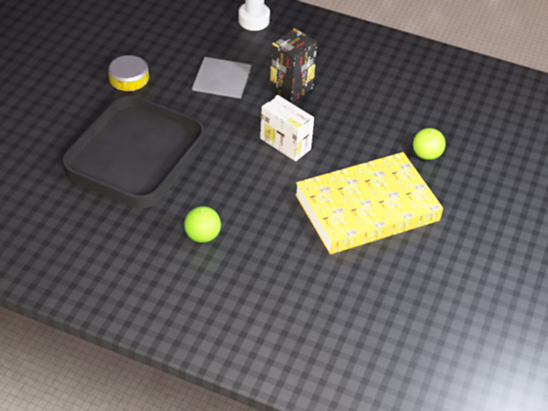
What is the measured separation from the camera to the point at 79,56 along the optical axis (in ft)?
6.957

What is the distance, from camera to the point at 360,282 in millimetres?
1733

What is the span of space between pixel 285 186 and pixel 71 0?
77.0cm

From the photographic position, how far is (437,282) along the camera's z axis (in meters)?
1.740

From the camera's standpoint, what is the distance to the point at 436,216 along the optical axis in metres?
1.828

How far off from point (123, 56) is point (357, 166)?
58.3 centimetres

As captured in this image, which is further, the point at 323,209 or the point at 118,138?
the point at 118,138

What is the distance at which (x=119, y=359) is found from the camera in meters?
2.657

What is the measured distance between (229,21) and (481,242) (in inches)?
32.38

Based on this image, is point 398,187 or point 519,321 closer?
point 519,321

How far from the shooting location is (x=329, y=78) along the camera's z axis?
2108 millimetres

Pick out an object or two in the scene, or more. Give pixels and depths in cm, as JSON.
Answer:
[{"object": "book", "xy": [367, 202], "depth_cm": 181.9}, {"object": "box", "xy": [286, 128], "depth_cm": 189.0}]

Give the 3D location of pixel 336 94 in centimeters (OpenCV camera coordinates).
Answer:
(13.7, -24.2, 207.3)

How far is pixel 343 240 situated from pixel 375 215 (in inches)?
3.41

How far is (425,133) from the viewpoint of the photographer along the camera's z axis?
1921mm

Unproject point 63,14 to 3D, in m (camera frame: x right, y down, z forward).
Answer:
(-0.490, -0.444, 2.218)

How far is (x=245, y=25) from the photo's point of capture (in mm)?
2202

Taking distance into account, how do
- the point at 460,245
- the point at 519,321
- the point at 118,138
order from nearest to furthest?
the point at 519,321, the point at 460,245, the point at 118,138
